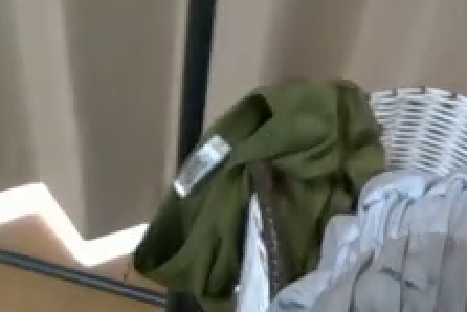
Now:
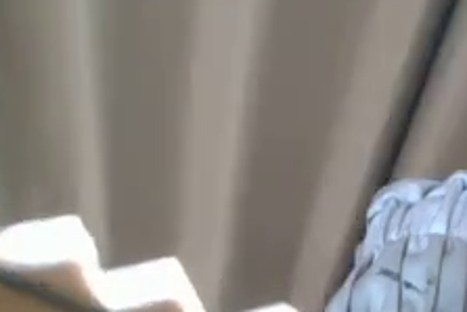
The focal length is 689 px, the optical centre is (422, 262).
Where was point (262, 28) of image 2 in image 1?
out of view
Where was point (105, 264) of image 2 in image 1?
out of view
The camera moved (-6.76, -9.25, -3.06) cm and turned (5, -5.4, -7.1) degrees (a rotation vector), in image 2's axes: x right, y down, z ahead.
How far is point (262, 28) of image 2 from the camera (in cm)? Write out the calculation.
Match in image 1: out of view, so can't triangulate
Estimated depth ≈ 77.0 cm
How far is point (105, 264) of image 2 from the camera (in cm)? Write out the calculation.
Match in image 1: out of view, so can't triangulate
Estimated depth ≈ 102.1 cm
